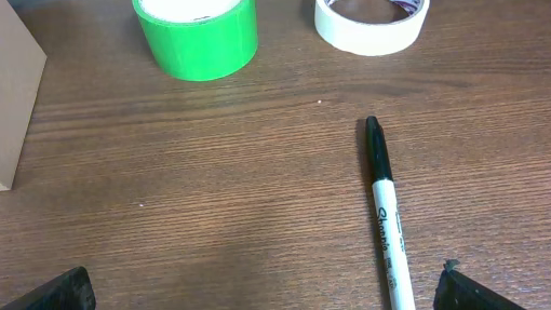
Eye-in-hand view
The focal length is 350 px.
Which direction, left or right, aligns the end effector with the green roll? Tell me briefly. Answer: I'm going with left.
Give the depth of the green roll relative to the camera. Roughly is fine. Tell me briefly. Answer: It's roughly 29 cm from the lens.
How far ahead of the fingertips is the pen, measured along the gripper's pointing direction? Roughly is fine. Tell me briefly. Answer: 11 cm in the pointing direction.
